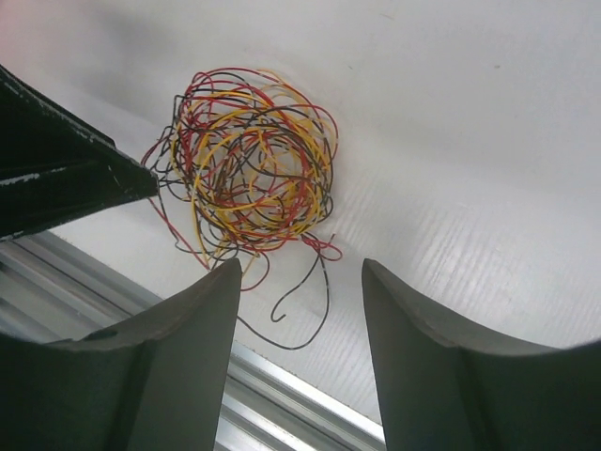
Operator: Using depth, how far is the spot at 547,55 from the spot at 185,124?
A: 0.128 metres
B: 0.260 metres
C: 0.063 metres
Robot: B: 0.260 metres
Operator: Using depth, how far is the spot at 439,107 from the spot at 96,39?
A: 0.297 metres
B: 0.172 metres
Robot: A: 0.297 metres
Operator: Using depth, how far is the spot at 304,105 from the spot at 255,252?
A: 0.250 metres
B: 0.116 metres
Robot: B: 0.116 metres
